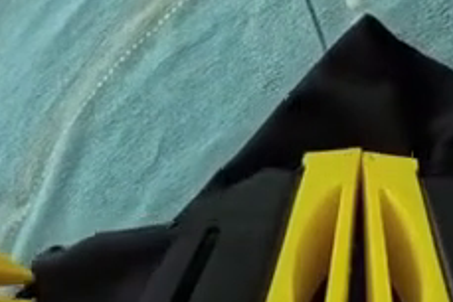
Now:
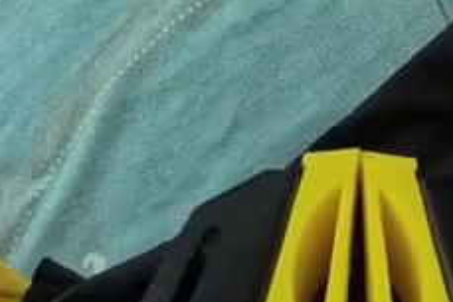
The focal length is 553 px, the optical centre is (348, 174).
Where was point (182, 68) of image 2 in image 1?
[123, 105]
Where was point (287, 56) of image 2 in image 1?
[200, 89]
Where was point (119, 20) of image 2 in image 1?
[77, 65]
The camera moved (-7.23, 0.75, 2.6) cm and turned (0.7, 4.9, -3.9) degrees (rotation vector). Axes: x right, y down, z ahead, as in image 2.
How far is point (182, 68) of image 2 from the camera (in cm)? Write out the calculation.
Match in image 1: (123, 105)
Lens distortion: too large to triangulate
Estimated depth ~ 27.5 cm
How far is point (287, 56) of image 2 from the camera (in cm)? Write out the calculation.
Match in image 1: (200, 89)
Lens distortion: small
Corrected for the turn = (200, 89) rotated by (-0.7, -4.9, 3.9) degrees = (155, 82)
Shift in x = 155 - 287 = -132 px
Pixels from centre = 155 - 348 = -193 px
Depth = (focal length * move right - pixels from centre * move ahead) / shift = (553 * (-7.23) - (-193) * 2.6) / (-132) = (-3998.19 - (-501.8)) / (-132) = -3496.39 / (-132) = 26.5 cm
